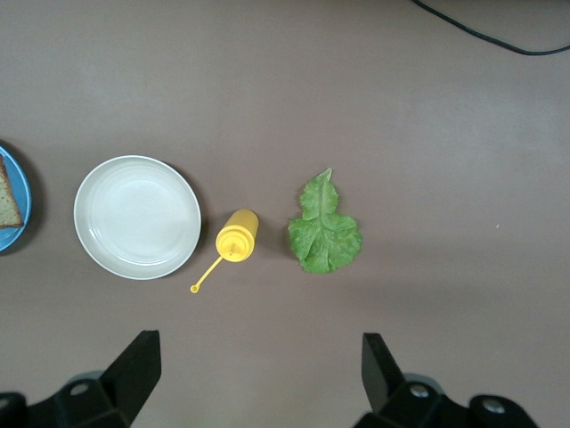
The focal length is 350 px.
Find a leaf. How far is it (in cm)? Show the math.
Location: (325, 236)
Edges: (303, 192), (339, 267)
Apparent span = √((339 - 303)² + (267 - 192)²) = 83 px
Physical span ≈ 13.8 cm
Depth = focal length · physical span / apparent span = 350 · 13.8 / 83 = 58.2 cm
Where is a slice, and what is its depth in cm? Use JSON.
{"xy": [11, 218], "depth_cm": 53.7}
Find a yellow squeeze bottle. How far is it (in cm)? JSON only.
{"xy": [236, 236], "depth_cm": 42.0}
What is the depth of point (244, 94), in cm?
53.1
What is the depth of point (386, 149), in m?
0.550
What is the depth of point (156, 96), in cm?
53.0
